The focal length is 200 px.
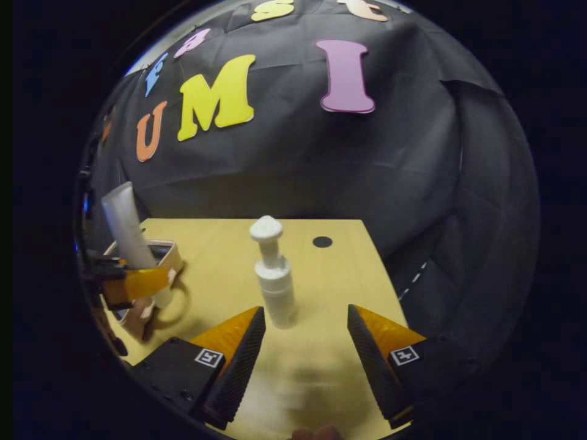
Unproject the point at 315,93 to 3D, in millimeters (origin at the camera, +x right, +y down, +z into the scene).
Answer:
(58, -442, 497)

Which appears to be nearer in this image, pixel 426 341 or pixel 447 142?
pixel 426 341

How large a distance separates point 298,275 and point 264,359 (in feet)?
0.724

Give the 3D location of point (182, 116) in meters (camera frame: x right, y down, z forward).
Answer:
(-0.418, -0.452, 0.574)

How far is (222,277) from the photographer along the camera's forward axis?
16.30 inches

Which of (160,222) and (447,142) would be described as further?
(160,222)

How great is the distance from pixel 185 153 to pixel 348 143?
1.917 feet

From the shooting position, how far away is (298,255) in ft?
1.590

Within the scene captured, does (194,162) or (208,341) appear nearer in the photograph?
(208,341)

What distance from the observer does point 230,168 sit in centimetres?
66.1

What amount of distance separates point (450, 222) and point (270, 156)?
0.718 m

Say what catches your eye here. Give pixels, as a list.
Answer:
- wooden table (331, 275)
- suitcase (162, 260)
- tube (126, 229)

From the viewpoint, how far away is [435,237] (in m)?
0.689

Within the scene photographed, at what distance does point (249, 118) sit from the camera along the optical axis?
56.8 cm

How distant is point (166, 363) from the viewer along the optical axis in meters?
0.052

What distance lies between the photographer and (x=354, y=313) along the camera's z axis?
0.123 meters

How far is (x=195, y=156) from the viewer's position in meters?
0.654

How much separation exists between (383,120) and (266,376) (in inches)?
29.65
